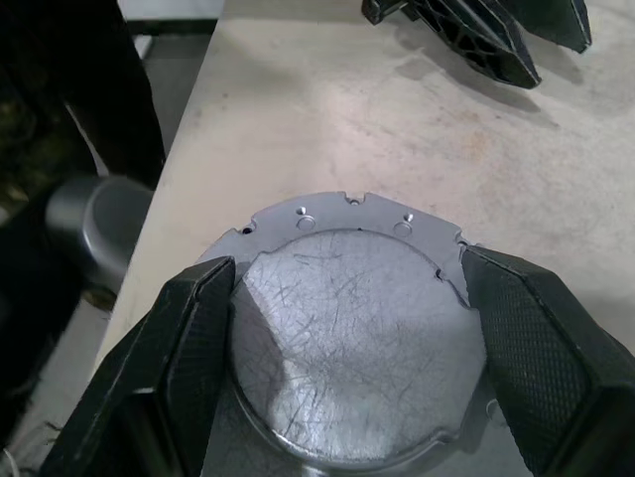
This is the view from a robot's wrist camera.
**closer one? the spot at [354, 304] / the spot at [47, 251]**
The spot at [354, 304]

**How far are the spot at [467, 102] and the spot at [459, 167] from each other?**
1.6 in

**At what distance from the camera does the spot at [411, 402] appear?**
3.2 in

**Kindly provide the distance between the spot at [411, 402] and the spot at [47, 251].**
11.1 in

